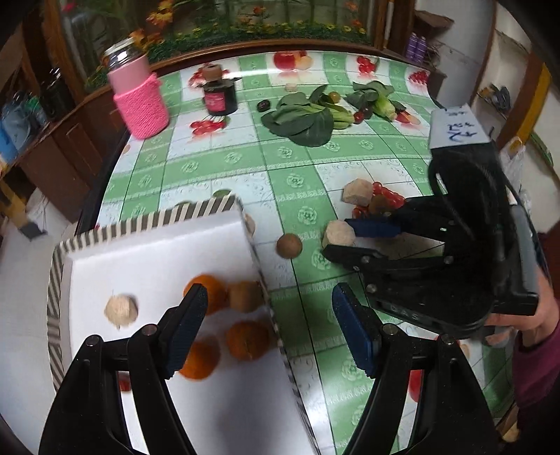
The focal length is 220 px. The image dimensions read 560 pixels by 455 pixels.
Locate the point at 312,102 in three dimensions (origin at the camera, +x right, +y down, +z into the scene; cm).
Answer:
(7.3, -21.6, 31.4)

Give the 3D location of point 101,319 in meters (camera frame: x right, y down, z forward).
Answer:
(-0.166, 0.088, 0.151)

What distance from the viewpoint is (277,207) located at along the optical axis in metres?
0.224

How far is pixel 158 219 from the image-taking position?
180 mm

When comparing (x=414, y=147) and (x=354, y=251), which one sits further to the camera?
(x=414, y=147)

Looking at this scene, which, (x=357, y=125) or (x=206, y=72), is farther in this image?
(x=357, y=125)

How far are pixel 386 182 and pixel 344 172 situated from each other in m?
0.057

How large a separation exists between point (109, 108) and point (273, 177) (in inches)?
47.70

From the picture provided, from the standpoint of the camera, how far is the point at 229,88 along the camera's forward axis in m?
0.292

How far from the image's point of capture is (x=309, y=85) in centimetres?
39.0

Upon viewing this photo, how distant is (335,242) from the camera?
0.183 metres

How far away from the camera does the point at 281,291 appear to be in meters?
0.179

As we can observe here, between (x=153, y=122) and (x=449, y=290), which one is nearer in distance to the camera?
(x=449, y=290)

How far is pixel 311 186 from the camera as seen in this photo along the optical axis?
23.8 cm

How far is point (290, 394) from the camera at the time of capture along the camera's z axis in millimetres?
131

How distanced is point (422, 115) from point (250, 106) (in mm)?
395

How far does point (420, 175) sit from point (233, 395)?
342 millimetres

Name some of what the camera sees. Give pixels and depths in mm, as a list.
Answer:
- striped tray (147, 223): 178 mm
- green checked table (224, 157): 266 mm
